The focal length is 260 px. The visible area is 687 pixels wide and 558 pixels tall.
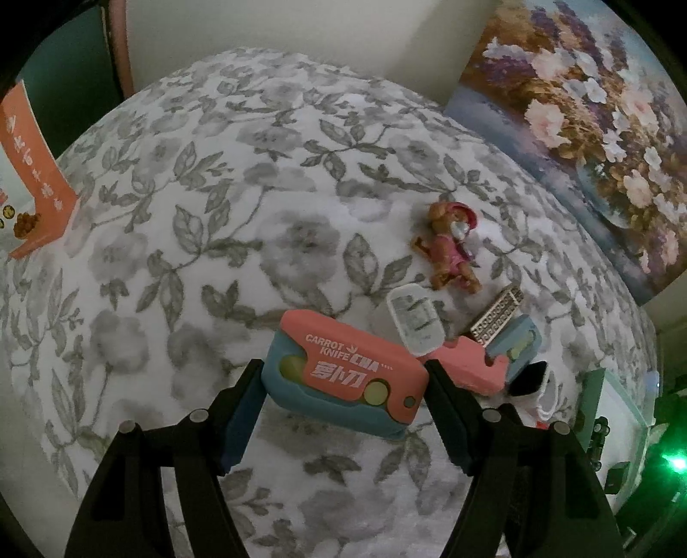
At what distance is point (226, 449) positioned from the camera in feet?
0.210

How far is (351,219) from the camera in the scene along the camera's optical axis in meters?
0.211

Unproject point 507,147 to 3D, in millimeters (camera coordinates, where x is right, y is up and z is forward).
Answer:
(268, 237, 315)

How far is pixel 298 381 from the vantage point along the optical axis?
0.101 m

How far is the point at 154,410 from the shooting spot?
0.438ft

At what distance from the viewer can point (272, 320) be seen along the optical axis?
17.3cm

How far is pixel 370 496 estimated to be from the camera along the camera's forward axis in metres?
0.138

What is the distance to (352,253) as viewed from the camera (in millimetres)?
202

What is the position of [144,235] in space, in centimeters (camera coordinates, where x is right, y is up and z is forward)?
(-17.1, 5.1, 17.7)

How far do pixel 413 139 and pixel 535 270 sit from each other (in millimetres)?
215

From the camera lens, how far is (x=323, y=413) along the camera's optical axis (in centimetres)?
10.0

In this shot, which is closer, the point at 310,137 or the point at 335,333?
the point at 335,333

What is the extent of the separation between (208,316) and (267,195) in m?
0.113

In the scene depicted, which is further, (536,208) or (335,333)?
(536,208)

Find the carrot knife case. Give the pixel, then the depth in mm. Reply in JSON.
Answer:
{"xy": [344, 374], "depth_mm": 103}

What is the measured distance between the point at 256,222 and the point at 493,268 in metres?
0.219

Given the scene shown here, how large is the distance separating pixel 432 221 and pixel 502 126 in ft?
0.927

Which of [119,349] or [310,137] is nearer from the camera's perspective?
[119,349]
